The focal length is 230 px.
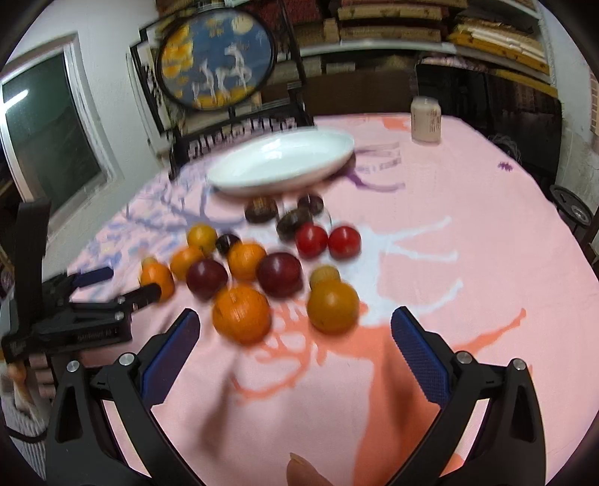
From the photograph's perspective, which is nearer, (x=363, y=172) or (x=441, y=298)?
(x=441, y=298)

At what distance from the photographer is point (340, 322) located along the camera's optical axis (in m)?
0.145

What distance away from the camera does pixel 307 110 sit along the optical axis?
49.7 centimetres

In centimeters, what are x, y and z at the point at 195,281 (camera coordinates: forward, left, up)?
(19.0, 9.0, -3.3)

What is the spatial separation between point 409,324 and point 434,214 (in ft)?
0.610

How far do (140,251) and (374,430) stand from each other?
0.366 meters

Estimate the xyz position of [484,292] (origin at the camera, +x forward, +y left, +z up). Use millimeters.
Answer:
(144, -159, -41)

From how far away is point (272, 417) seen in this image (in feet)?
0.388

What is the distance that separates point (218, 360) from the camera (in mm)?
156

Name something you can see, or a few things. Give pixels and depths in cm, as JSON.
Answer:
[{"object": "yellow-orange fruit", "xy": [332, 307], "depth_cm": 14.6}, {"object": "pale can", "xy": [426, 119], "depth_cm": 34.4}]

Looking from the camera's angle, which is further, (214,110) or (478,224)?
(214,110)

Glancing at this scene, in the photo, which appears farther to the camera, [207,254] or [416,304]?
[207,254]

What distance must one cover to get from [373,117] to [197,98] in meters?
0.482

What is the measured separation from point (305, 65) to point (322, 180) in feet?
3.595

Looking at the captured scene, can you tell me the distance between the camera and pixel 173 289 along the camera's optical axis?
0.704ft

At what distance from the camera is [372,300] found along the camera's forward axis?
0.173 metres

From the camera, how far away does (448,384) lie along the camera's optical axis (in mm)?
55

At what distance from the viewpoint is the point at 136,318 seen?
202 mm
